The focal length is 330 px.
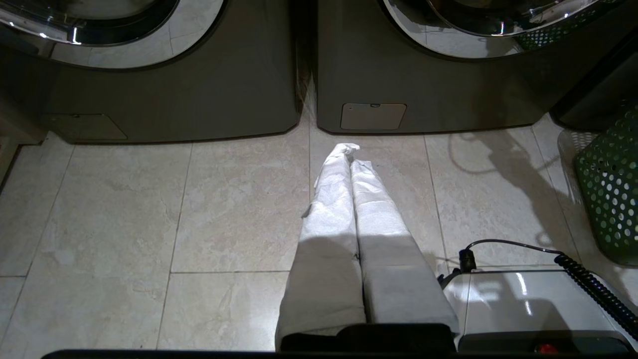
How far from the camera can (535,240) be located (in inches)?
32.97

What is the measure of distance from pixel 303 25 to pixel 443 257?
689 mm

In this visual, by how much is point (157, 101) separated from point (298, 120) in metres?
0.398

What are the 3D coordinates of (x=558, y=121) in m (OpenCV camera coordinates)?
(0.752, -0.188, 0.986)

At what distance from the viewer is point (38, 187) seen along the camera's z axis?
0.947m

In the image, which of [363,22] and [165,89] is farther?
[165,89]

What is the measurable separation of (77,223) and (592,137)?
153.4 centimetres

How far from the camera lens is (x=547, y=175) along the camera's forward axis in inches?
36.23

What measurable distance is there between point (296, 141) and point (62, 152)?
73.1 cm

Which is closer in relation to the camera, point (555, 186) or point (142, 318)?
point (142, 318)

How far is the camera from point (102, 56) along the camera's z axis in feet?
2.138

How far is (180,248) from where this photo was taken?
85.4cm

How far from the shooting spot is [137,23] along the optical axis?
0.617 m

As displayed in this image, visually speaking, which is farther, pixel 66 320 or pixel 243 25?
pixel 66 320

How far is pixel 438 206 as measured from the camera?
88.4 centimetres

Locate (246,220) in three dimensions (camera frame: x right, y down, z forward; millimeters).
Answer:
(-191, 104, 884)

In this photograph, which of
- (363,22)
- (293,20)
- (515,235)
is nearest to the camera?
(363,22)

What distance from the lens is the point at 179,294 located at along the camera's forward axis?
2.637 feet

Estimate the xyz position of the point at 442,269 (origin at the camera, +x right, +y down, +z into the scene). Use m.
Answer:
(0.318, 0.220, 0.808)

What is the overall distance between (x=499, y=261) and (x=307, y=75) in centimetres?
75.2

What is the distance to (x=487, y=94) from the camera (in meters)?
0.825

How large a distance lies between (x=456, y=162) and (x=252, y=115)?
1.987 ft

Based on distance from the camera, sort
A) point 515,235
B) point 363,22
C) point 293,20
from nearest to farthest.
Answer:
point 363,22, point 293,20, point 515,235
